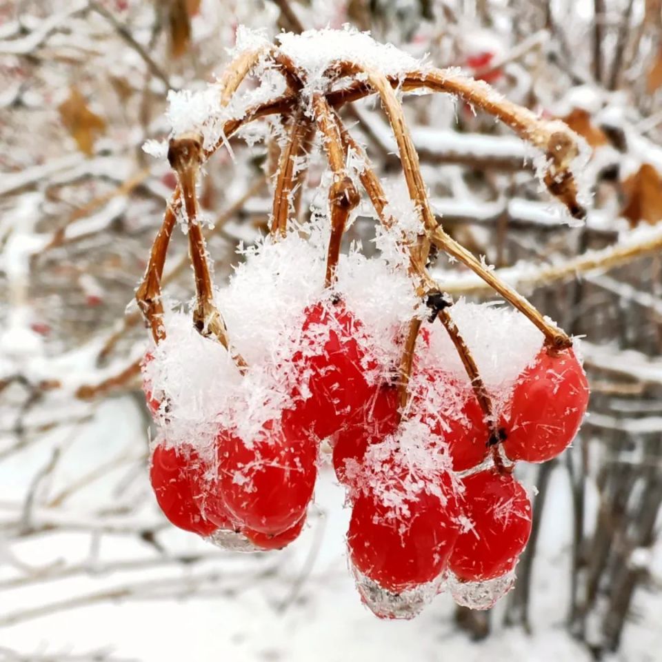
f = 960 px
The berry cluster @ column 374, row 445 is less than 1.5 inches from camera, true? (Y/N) N
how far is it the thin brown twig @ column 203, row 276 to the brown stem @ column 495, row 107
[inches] 1.2 inches
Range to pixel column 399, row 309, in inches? 3.4 inches
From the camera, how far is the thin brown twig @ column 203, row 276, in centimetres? 8.1 centimetres
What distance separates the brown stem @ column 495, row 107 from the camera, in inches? 3.4 inches
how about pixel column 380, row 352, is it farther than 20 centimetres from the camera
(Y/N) N
